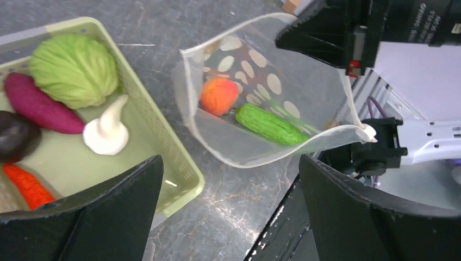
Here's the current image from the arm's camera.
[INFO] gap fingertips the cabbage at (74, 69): 10.4 in.
